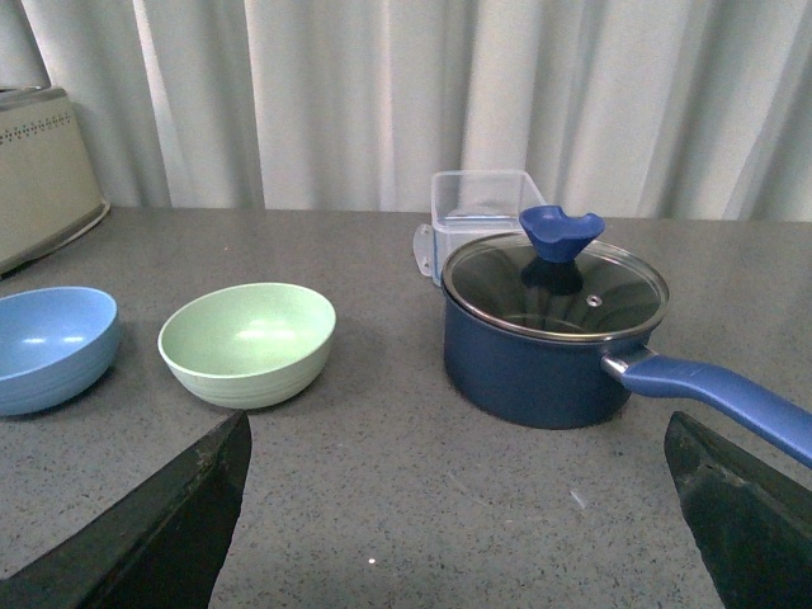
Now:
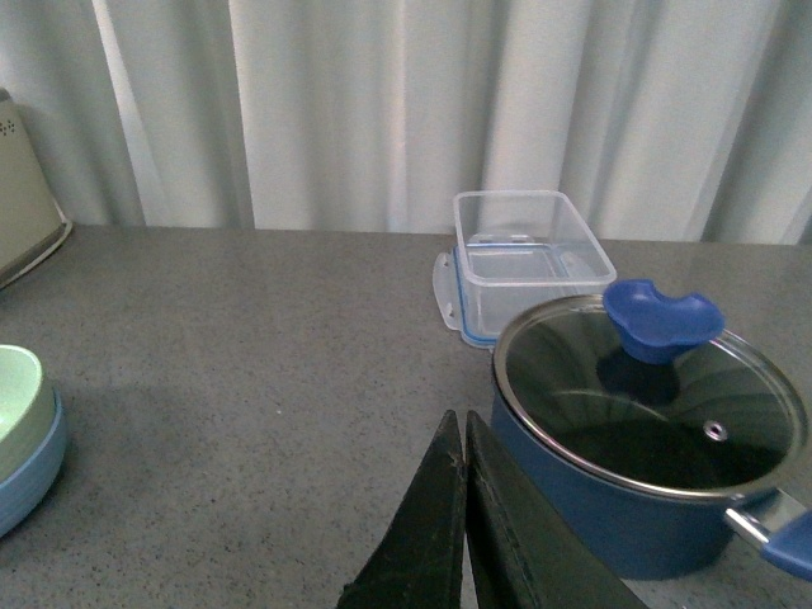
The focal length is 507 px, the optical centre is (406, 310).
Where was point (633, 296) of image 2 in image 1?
[543, 216]
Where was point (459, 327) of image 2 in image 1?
[432, 274]
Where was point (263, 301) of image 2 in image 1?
[271, 259]
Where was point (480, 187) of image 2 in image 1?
[457, 169]
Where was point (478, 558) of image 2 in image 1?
on the gripper
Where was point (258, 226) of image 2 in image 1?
[267, 206]
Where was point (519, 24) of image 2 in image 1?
[485, 31]
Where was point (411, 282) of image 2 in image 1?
[396, 246]
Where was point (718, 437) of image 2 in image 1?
[595, 304]
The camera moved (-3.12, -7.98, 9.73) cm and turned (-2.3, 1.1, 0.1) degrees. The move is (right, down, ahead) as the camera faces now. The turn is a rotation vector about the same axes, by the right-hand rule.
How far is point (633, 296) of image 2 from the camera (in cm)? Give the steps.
Same point in image 1: (543, 216)
Lens distortion: small
Without the rotation = (543, 216) rotated by (2.3, -1.1, -0.1) degrees = (534, 195)
Disparity in y = 195 - 296 = -101 px
Pixels from centre = 195 - 310 = -115 px
Depth = (focal length × move down - pixels from centre × move ahead) / disparity = (507 × (-7.98) - (-115) × 9.73) / (-101) = (-4045.86 - (-1118.95)) / (-101) = -2926.91 / (-101) = 29.0 cm
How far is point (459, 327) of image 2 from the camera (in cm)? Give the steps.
Same point in image 1: (432, 274)
Lens distortion: small
Without the rotation = (432, 274) rotated by (2.3, -1.1, -0.1) degrees = (422, 253)
Disparity in y = 253 - 327 = -74 px
Pixels from centre = 253 - 310 = -57 px
Depth = (focal length × move down - pixels from centre × move ahead) / disparity = (507 × (-7.98) - (-57) × 9.73) / (-74) = (-4045.86 - (-554.61)) / (-74) = -3491.25 / (-74) = 47.2 cm
